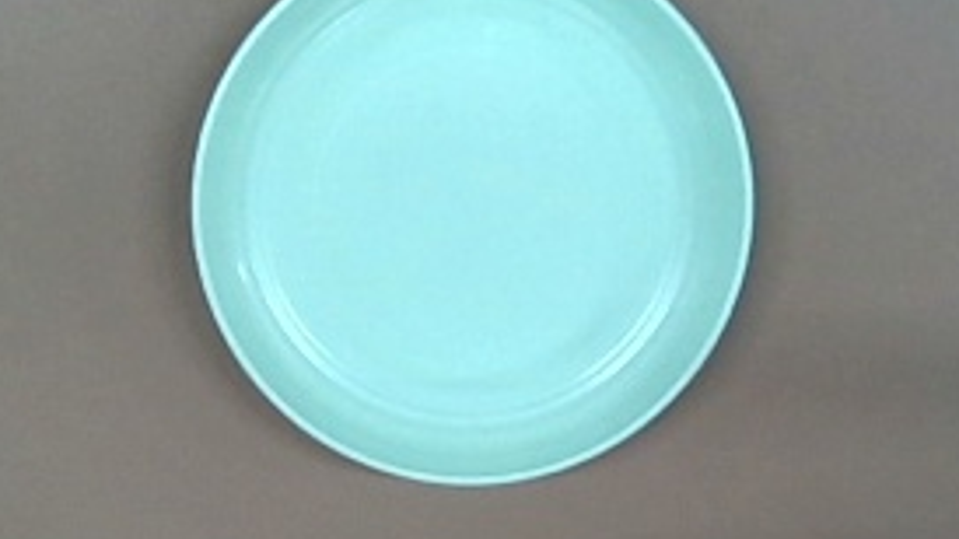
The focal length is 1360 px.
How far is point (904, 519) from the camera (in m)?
0.532
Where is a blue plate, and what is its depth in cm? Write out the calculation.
Location: (474, 180)
Endpoints: (194, 203), (750, 203)
Apparent size = 750 - 194 = 556 px
True size ≈ 19.6 cm
Distance from the camera = focal length × true size / apparent size = 1360 × 19.6 / 556 = 47.9 cm
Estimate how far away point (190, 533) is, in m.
0.537
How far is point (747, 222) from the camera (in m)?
0.475
